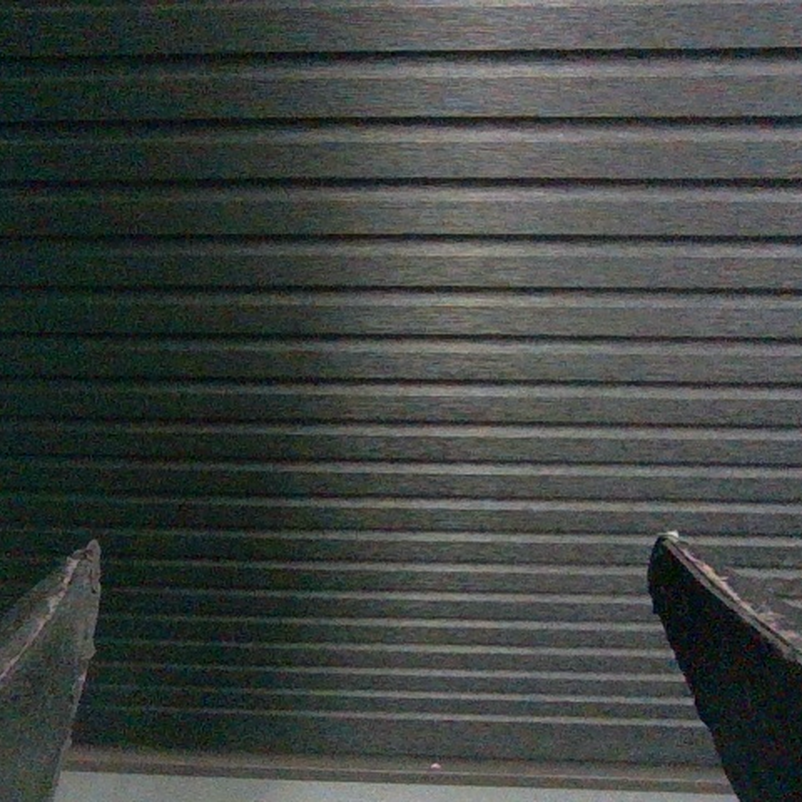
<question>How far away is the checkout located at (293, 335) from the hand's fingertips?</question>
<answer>About 206 millimeters.</answer>
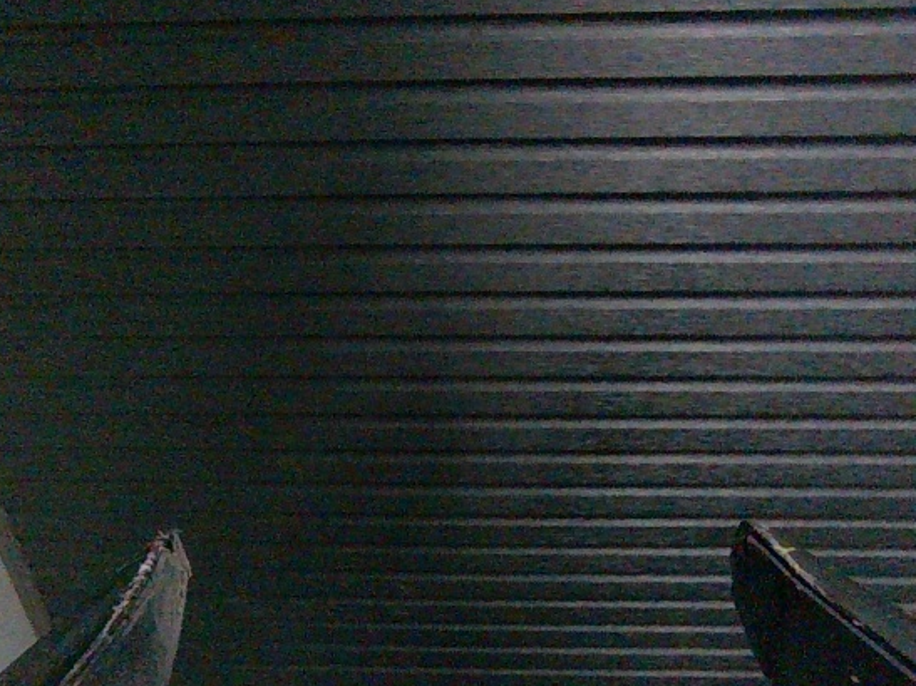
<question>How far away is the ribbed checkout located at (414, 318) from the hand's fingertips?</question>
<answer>About 236 millimeters.</answer>
